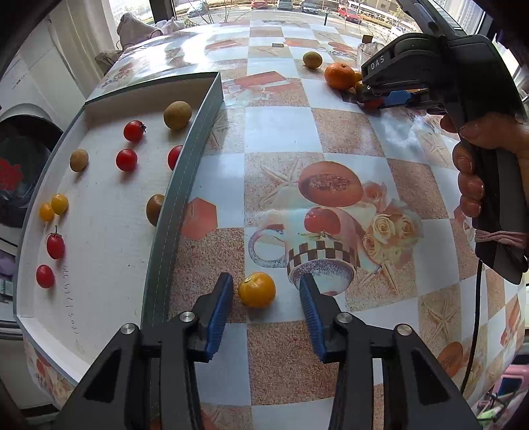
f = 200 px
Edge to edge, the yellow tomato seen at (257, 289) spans 0.022 metres.
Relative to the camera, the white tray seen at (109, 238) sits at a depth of 0.128 metres.
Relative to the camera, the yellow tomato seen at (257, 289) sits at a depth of 0.108 metres.
